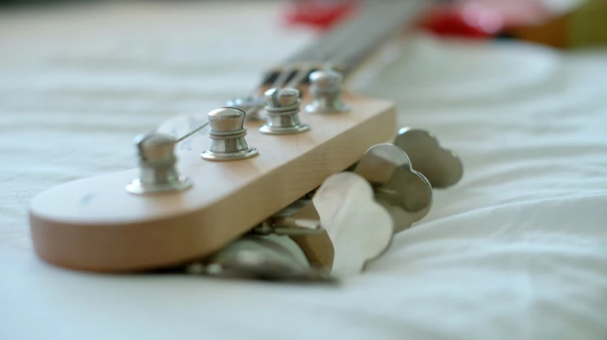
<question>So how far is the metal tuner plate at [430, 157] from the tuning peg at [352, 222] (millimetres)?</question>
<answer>86 mm</answer>
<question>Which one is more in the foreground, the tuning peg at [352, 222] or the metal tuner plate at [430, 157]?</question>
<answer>the tuning peg</answer>
